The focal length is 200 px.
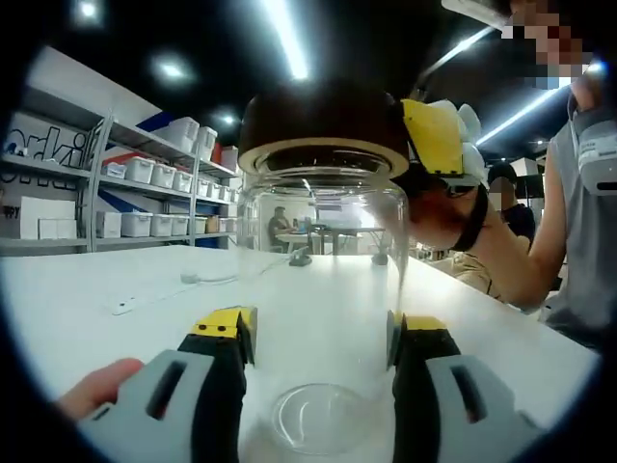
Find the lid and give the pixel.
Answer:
(323,125)

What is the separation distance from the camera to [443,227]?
18.6cm

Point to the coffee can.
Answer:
(323, 289)

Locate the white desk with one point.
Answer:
[117,338]

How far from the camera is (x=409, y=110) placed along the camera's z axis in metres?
0.083
